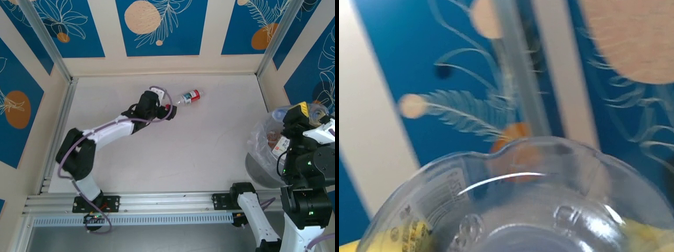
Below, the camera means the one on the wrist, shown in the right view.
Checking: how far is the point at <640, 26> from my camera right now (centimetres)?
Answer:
36.9 centimetres.
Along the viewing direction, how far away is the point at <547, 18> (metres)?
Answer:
0.572 metres.
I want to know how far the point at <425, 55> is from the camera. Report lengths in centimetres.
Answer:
68.8 centimetres.
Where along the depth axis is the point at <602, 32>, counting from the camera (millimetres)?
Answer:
438 millimetres.
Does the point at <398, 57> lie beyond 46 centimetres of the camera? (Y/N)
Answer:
Y.
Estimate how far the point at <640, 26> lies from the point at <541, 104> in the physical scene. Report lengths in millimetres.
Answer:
392 millimetres.
